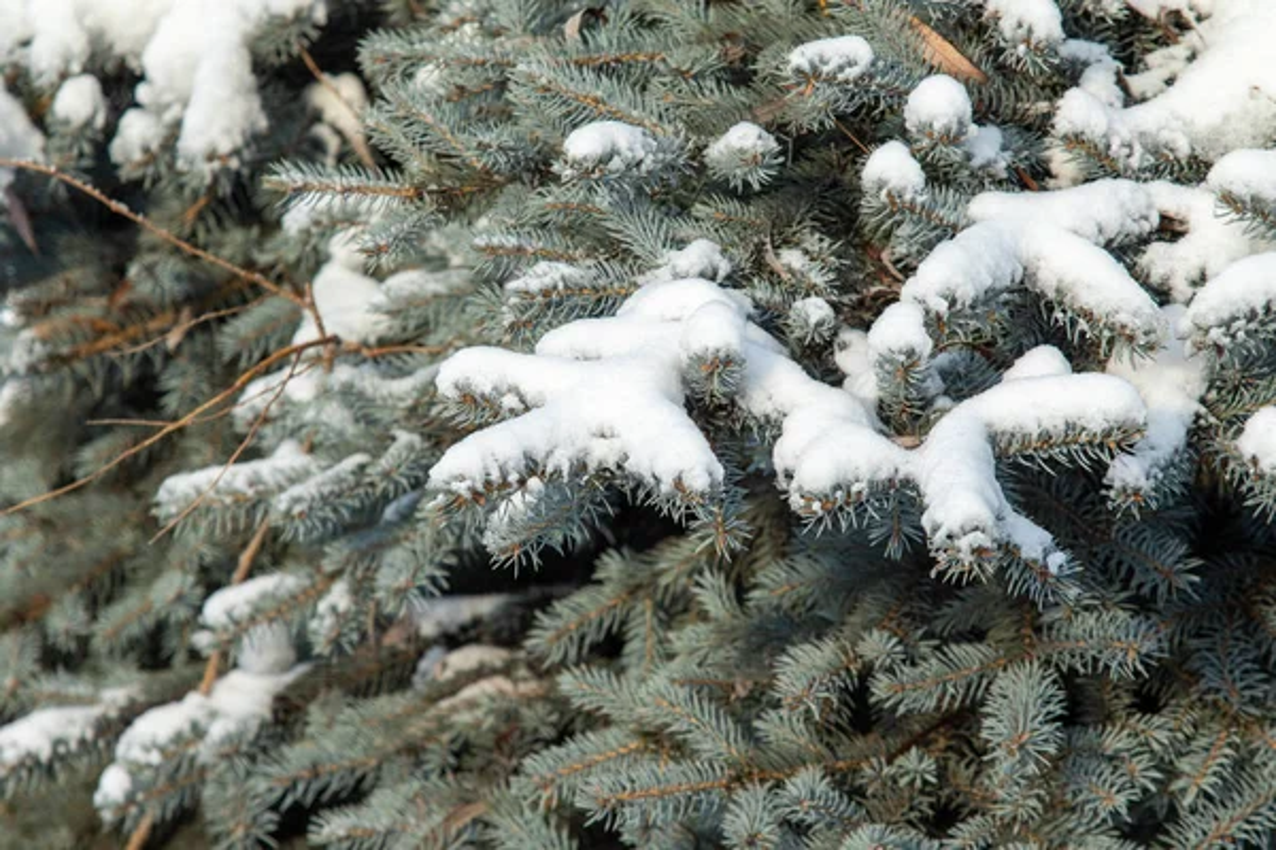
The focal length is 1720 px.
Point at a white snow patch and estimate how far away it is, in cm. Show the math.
Pixel: (830, 60)
Edge pixels: (790, 64), (870, 56)
Apparent span = sqrt((870 - 790)^2 + (64 - 56)^2) = 80 px
Actual span: about 5.2 cm
Distance from the camera = focal length * actual span / apparent span = 1720 * 5.2 / 80 = 111.8 cm
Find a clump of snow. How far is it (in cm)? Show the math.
Pixel: (813, 417)
Edge pixels: (443, 385), (1132, 430)
Apparent span = sqrt((1132 - 443)^2 + (430 - 385)^2) = 690 px
Actual span: about 40.2 cm
Distance from the camera = focal length * actual span / apparent span = 1720 * 40.2 / 690 = 100.2 cm
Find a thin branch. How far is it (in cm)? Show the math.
Pixel: (234, 453)
Edge pixels: (156, 540), (300, 351)
Apparent span = sqrt((300 - 156)^2 + (540 - 351)^2) = 238 px
Actual span: about 18.6 cm
Distance from the camera = focal length * actual span / apparent span = 1720 * 18.6 / 238 = 134.4 cm
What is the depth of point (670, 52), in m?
1.250
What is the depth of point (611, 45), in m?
1.255
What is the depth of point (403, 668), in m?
1.614
